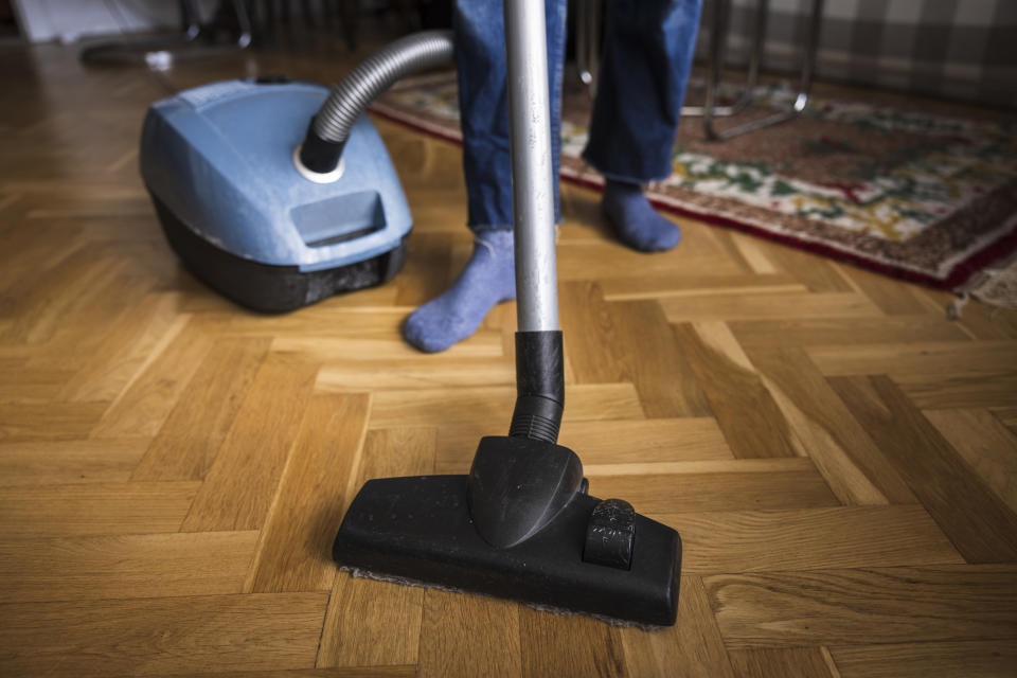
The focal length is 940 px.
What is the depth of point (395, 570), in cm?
77.6
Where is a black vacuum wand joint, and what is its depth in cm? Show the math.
Location: (538, 386)
Endpoints: (536, 440), (540, 332)
Size in pixels = √((540 − 536)² + (440 − 332)²) = 108 px
Real size ≈ 9.6 cm
Depth = focal length × real size ÷ size in pixels = 940 × 9.6 ÷ 108 = 83.6 cm
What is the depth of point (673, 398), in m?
0.989
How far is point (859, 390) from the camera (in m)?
0.990
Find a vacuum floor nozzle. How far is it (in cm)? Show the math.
Location: (527, 569)
Endpoints: (342, 524), (679, 578)
Size in pixels = √((679 − 342)² + (578 − 524)²) = 341 px
Real size ≈ 27.2 cm
Depth = focal length × real size ÷ size in pixels = 940 × 27.2 ÷ 341 = 75.0 cm
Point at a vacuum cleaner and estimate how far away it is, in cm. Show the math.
Location: (284, 181)
Endpoints: (165, 232), (449, 60)
Size in pixels = √((449 − 165)² + (232 − 60)²) = 332 px
Real size ≈ 39.7 cm
Depth = focal length × real size ÷ size in pixels = 940 × 39.7 ÷ 332 = 112.4 cm
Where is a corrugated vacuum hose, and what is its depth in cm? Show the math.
Location: (367, 92)
Endpoints: (300, 157), (450, 31)
Size in pixels = √((450 − 300)² + (157 − 31)²) = 196 px
Real size ≈ 22.9 cm
Depth = focal length × real size ÷ size in pixels = 940 × 22.9 ÷ 196 = 109.8 cm
